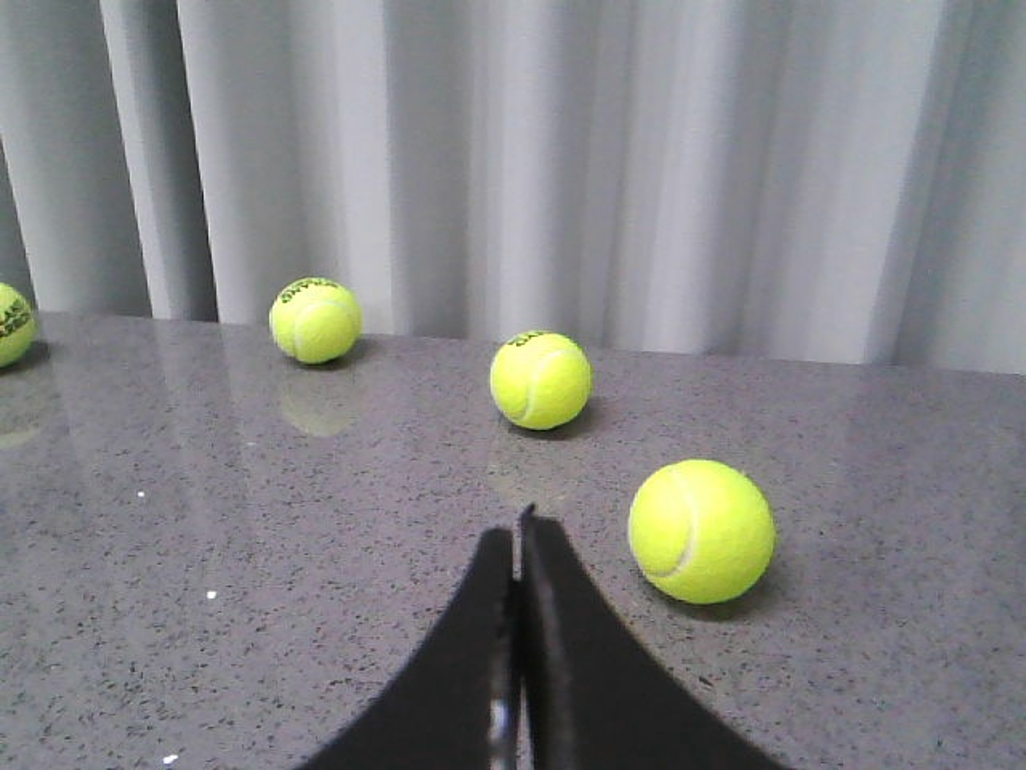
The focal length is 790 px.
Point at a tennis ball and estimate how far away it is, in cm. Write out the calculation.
Position in the image: (699, 525)
Edges: (632, 508), (771, 554)
Size in pixels = √((771 - 632)² + (554 - 508)²) = 146 px
Physical size ≈ 6.5 cm
Distance = focal length × physical size / size in pixels = 790 × 6.5 / 146 = 35.2 cm
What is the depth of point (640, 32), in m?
0.60
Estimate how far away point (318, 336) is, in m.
0.60
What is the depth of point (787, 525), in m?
0.44
